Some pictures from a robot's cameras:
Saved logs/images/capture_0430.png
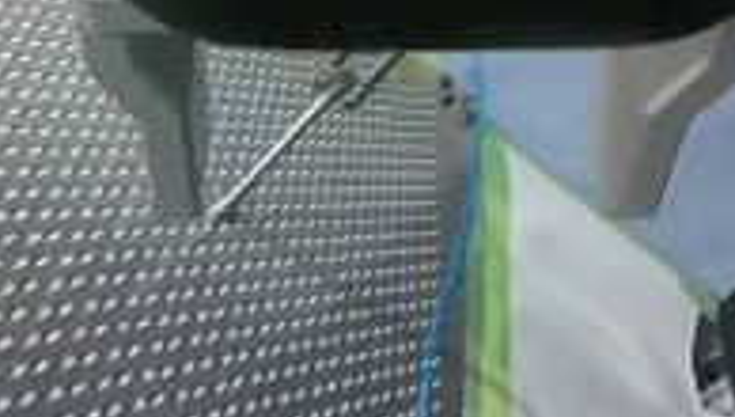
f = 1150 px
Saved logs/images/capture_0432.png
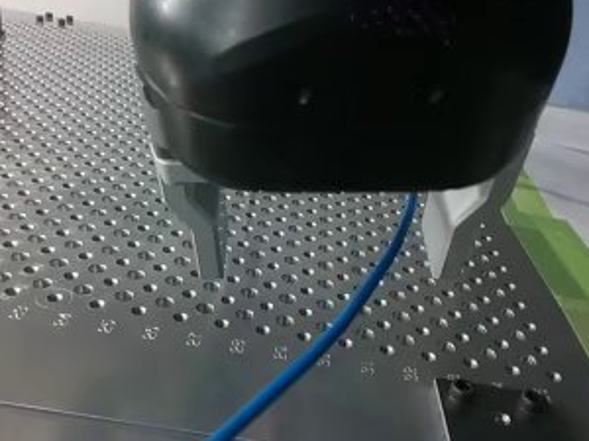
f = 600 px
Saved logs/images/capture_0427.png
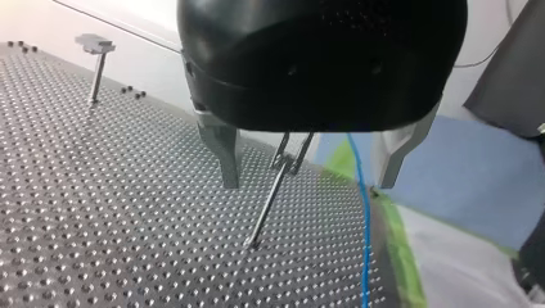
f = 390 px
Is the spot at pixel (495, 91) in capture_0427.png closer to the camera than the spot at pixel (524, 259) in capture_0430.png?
no
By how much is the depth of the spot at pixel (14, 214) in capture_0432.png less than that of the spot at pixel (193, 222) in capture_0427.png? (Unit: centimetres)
12.3 cm
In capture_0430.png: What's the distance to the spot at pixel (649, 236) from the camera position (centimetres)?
118.0 cm
